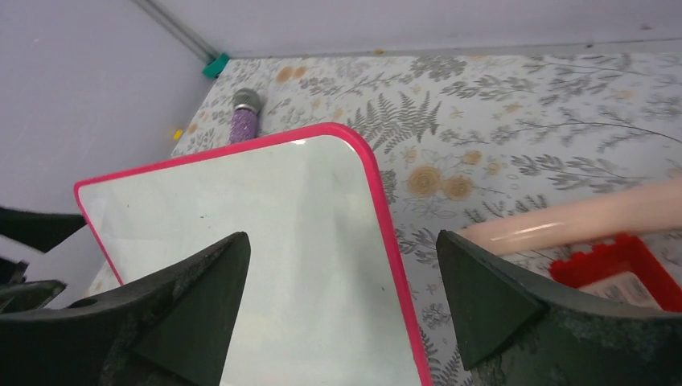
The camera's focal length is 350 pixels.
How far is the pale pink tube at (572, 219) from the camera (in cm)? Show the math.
Physical span ≈ 3.2 cm
Edge pixels: (569, 203), (577, 243)
Span in pixels = sqrt((577 - 569)^2 + (243 - 203)^2) = 41 px
Distance from the camera = focal length * physical span / span in pixels = 350 * 3.2 / 41 = 27.3 cm
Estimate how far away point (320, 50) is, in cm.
62.1
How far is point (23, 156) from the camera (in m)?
0.653
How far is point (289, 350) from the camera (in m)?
0.273
